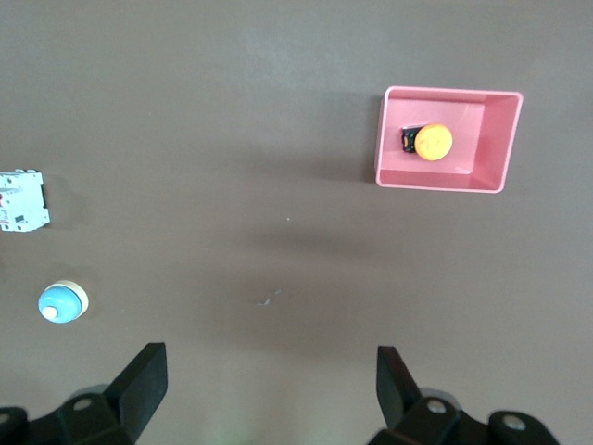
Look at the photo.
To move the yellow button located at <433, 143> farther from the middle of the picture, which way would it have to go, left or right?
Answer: right
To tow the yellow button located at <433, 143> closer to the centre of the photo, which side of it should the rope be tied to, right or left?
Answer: left
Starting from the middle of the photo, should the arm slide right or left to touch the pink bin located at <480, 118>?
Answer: right
